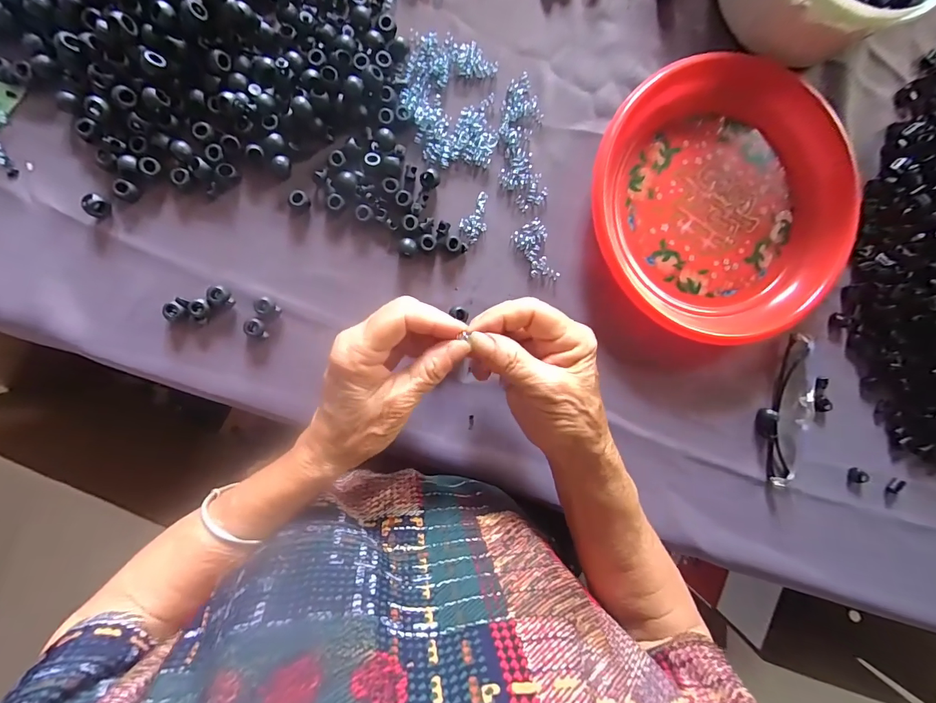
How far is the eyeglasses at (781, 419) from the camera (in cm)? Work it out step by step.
Edges: (812, 339), (765, 482)
True size ~ 13.6 cm
Size in pixels = sqrt((812 - 765)**2 + (482 - 339)**2) = 151 px
Focal length ~ 400 px
Depth = focal length * true size / size in pixels = 400 * 13.6 / 151 = 36.0 cm
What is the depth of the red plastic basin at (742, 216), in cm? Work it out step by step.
Edges: (725, 52), (725, 345)
True size ~ 24.4 cm
Size in pixels = 345 - 52 = 293 px
Depth = focal length * true size / size in pixels = 400 * 24.4 / 293 = 33.3 cm
